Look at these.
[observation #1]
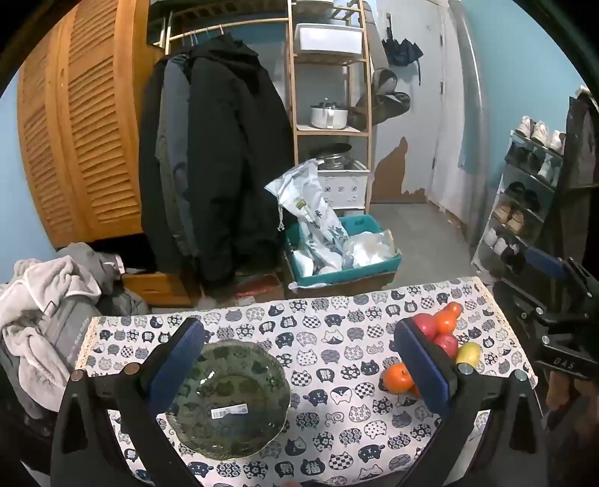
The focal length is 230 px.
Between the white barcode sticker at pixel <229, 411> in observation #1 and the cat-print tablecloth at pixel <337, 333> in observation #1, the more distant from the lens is the cat-print tablecloth.
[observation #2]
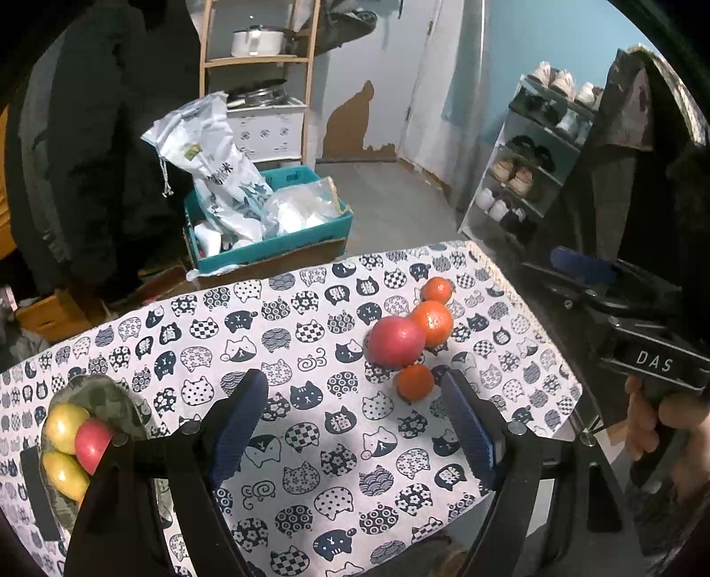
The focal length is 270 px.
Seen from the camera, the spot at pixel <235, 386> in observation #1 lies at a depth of 38 cm.
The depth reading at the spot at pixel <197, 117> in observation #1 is 48 cm.
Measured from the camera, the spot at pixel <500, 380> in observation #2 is 37 cm away.
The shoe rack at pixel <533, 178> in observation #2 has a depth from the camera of 85 cm.
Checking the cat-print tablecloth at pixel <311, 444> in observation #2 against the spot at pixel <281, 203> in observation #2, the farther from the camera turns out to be the spot at pixel <281, 203> in observation #2.
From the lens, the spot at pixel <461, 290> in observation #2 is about 48 cm away.
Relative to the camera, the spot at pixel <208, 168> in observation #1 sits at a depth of 54 cm.
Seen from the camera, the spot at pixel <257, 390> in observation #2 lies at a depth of 10 cm.
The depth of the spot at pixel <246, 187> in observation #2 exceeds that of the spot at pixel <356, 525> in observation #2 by 32 cm.
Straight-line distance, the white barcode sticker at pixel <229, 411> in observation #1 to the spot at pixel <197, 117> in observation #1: 68 cm.
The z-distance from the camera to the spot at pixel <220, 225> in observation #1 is 63 cm.
